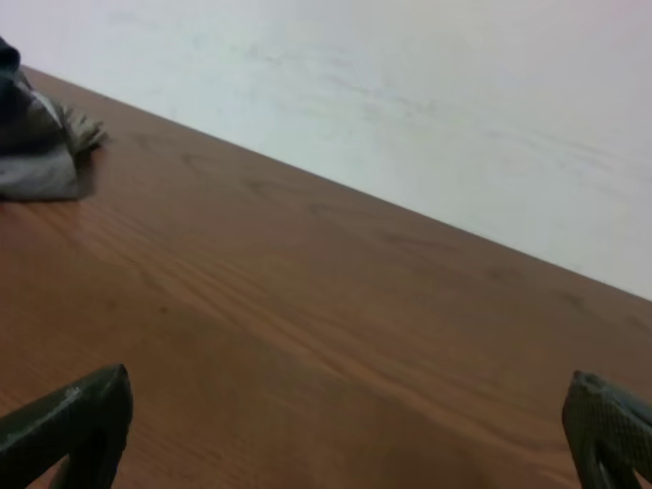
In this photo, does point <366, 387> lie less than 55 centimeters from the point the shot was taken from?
Yes
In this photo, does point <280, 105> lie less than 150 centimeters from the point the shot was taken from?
Yes
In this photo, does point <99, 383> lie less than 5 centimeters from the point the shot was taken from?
No
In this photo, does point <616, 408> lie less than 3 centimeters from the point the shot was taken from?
No
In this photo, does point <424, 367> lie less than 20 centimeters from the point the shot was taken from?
No
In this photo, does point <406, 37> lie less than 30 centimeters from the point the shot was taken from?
No
